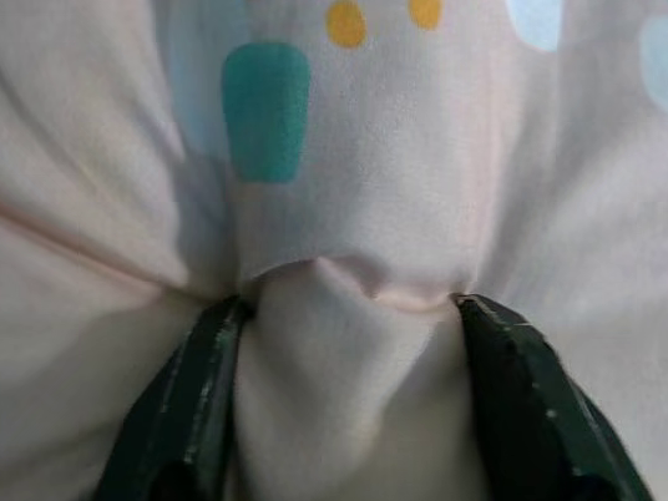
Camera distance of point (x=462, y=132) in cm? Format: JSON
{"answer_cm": 9.0}
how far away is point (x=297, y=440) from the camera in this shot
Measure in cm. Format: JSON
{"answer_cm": 8.8}
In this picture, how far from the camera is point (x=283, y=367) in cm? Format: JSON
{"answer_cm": 8.3}
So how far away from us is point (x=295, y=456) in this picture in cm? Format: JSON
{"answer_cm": 8.7}
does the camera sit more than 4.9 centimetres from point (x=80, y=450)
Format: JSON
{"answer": true}
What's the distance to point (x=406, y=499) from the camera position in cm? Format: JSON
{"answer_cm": 8.0}
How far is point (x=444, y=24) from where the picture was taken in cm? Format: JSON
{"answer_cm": 9.0}
